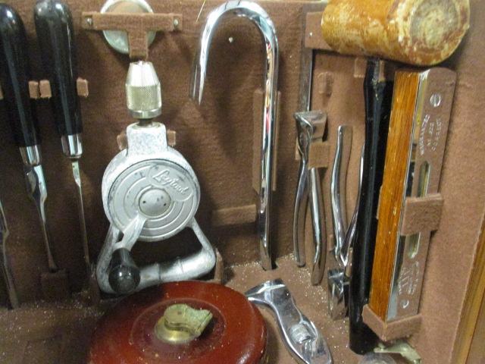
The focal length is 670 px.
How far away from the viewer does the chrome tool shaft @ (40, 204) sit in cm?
66.4 cm.

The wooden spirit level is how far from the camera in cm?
56.6 cm.

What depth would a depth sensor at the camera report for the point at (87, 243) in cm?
70.1 cm.

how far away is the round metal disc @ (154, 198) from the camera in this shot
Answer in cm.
63.6 cm.

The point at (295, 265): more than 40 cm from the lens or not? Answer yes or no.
Yes.

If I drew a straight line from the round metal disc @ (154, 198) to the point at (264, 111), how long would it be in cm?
15.1 cm.

